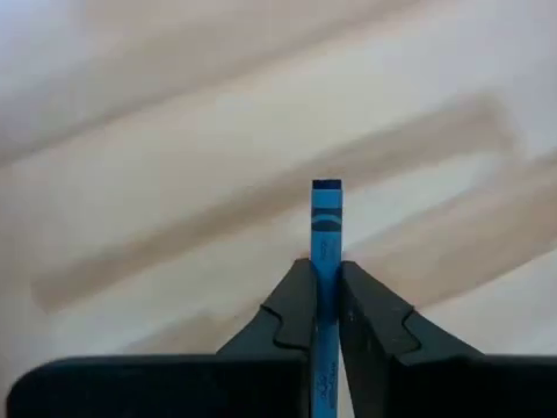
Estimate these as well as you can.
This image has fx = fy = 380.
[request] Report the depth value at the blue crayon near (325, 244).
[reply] 9.7 centimeters or so.
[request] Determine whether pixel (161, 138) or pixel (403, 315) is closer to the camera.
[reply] Going with pixel (403, 315).
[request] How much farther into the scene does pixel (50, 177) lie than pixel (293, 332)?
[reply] About 10.8 centimeters further away.
